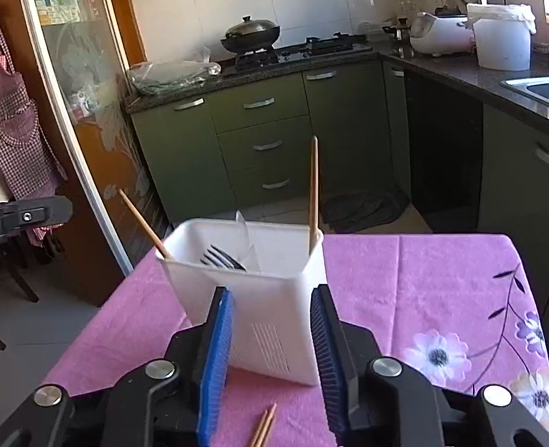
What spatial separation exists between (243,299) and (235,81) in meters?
1.54

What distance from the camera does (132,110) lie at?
166.3cm

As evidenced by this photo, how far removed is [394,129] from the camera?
5.757 feet

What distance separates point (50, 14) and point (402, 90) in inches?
58.89

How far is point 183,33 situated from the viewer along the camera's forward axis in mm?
1967

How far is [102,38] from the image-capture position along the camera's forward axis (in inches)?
59.73

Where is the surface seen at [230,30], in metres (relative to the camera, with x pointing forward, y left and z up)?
(1.691, 0.221, 0.977)

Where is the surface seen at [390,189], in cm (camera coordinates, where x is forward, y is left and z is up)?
(195.6, -63.7, 18.1)

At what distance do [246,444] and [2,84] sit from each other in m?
1.38

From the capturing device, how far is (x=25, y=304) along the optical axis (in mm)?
1775

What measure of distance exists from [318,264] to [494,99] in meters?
0.79

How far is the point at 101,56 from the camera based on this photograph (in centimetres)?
149.4

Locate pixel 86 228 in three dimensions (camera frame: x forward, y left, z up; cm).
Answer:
(138.3, 77.5, -2.7)

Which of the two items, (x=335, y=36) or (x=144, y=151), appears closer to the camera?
(x=144, y=151)

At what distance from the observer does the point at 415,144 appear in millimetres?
1484

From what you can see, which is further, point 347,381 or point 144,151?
point 144,151

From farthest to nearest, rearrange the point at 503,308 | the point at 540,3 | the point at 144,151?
the point at 144,151 > the point at 540,3 > the point at 503,308

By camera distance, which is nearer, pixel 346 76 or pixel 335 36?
pixel 346 76

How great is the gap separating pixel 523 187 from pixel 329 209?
1.25m

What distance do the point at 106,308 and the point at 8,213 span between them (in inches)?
15.12

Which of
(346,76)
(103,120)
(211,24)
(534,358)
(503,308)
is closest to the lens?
(534,358)

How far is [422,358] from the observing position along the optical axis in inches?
13.49

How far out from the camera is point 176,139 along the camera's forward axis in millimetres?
1782
